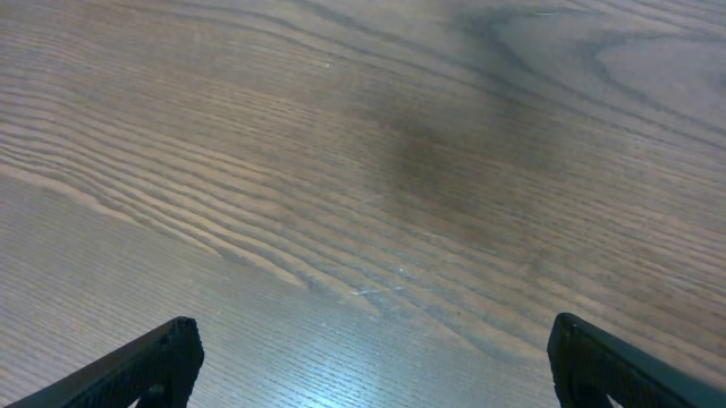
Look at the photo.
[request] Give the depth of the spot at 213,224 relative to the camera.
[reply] That's 302 millimetres.
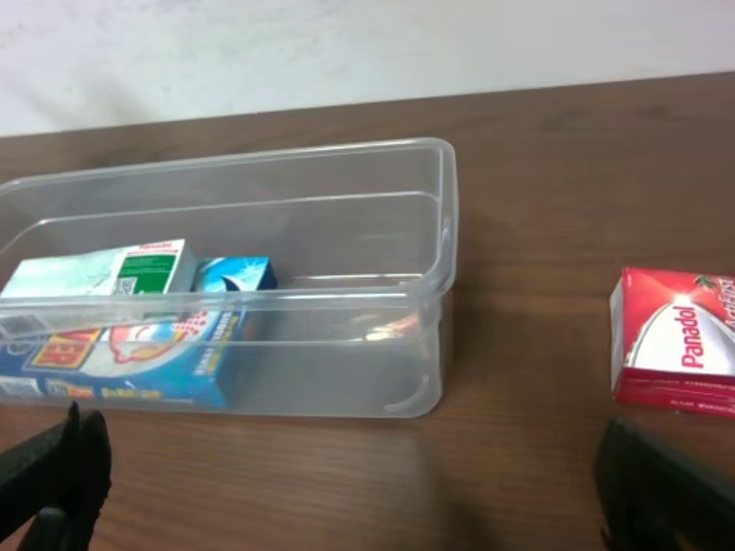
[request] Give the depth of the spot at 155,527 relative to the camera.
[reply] That's 237 millimetres.
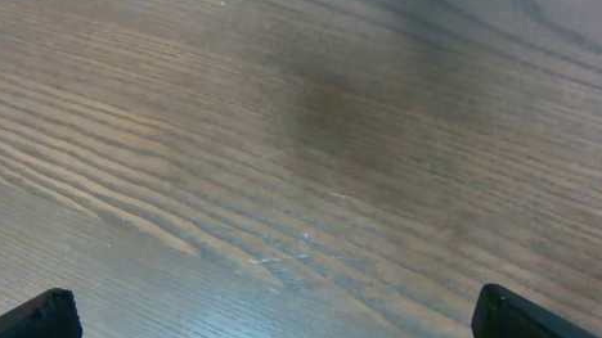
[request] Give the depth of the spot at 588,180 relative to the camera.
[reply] That's 283 millimetres.
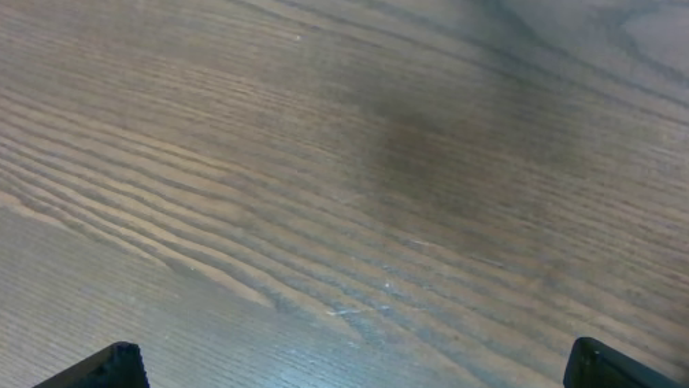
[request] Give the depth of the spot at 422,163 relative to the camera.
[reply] That's 292 millimetres.
